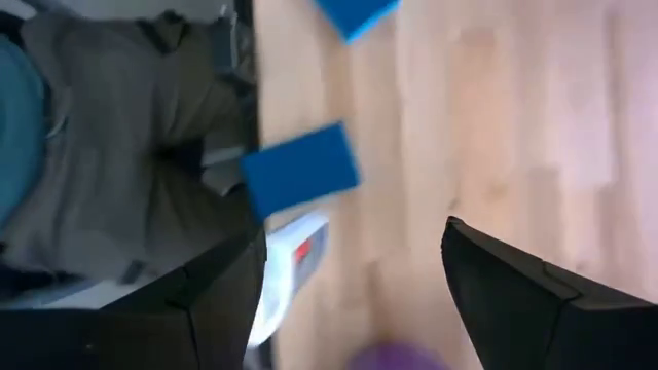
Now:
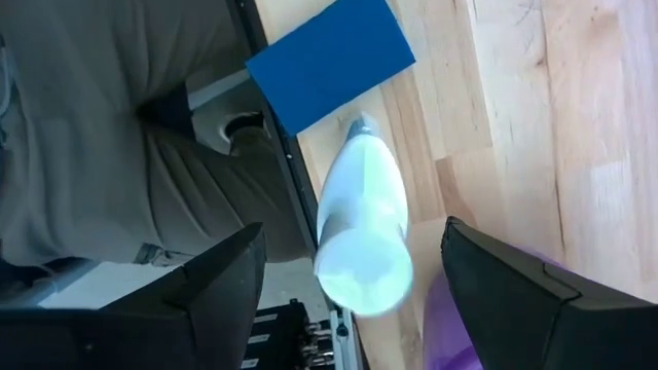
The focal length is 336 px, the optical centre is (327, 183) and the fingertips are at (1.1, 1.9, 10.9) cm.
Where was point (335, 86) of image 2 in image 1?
[302, 188]
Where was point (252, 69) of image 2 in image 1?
[247, 164]
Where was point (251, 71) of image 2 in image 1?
[246, 165]
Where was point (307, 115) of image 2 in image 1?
[279, 202]
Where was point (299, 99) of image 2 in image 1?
[275, 191]
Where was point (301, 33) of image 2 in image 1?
[286, 146]
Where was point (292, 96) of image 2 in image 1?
[270, 187]
